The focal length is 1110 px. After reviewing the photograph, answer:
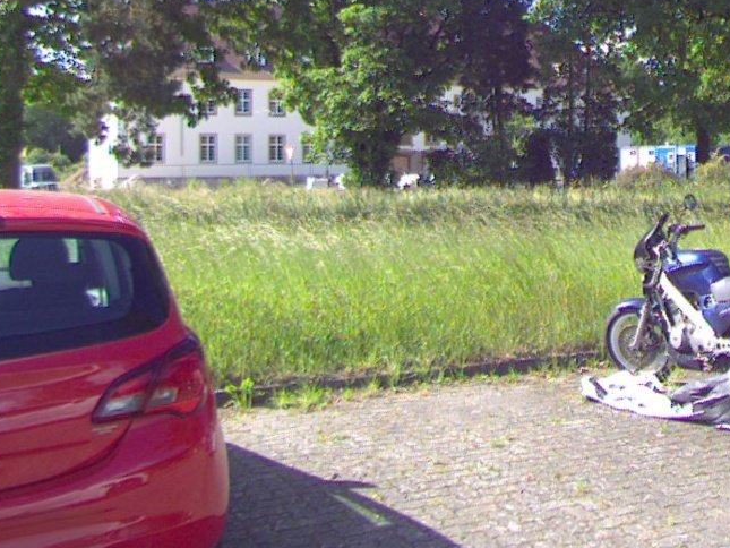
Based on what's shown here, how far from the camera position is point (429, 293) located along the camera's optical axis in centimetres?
924

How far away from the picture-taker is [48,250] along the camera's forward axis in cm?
403

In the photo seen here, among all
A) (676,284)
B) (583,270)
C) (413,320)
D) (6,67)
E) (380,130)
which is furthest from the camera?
(380,130)

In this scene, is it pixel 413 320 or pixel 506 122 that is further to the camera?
pixel 506 122

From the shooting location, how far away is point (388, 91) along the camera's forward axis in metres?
48.9

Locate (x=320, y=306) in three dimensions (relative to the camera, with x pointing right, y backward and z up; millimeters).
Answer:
(-315, -8858, -231)

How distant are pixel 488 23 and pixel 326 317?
1793 inches

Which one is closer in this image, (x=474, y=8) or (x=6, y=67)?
(x=6, y=67)

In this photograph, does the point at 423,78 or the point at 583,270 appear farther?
the point at 423,78

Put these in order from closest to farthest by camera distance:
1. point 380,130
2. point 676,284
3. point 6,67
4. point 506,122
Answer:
point 676,284
point 6,67
point 506,122
point 380,130

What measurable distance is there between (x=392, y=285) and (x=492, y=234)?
1344mm

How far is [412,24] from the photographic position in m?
54.0

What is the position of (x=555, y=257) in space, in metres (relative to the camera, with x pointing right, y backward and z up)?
(1.65, -9.63, 0.13)

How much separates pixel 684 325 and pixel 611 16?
865 inches

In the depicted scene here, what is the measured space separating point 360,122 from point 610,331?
139 feet

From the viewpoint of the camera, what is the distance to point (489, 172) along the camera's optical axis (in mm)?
49063

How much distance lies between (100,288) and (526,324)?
4.76 metres

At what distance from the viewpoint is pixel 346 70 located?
50282 mm

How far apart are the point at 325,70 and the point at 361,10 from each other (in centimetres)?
305

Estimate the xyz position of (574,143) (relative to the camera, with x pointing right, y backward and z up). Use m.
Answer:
(9.26, -48.41, 5.49)

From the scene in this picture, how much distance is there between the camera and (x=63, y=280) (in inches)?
167

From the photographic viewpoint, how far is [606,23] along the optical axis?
27.9 metres

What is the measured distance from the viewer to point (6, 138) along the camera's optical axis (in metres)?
25.5
